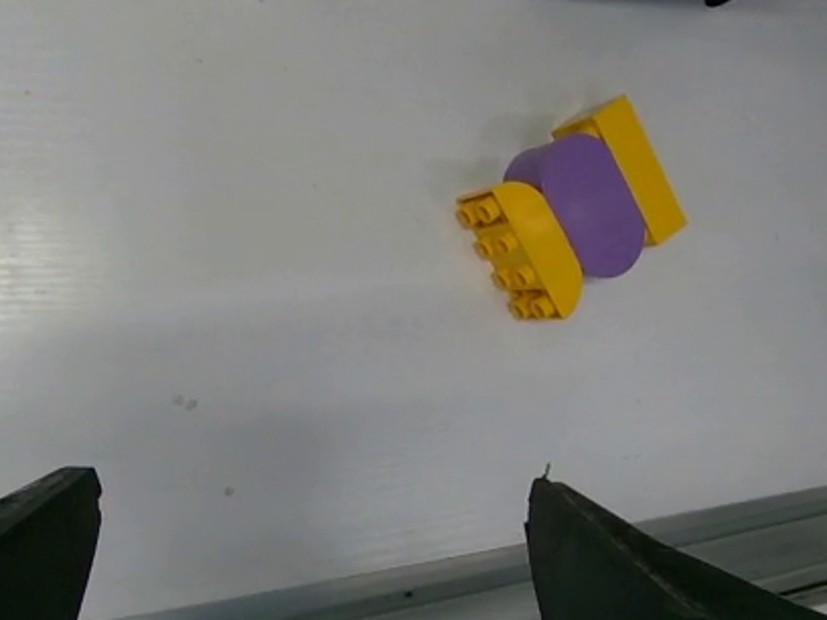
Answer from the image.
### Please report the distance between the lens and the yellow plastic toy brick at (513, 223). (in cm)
32.1 centimetres

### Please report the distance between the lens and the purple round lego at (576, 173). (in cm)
32.7 centimetres

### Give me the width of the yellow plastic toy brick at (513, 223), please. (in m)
0.034 metres

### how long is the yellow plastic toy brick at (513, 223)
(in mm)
61 millimetres

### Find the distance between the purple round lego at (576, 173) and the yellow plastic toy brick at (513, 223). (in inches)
1.4 inches

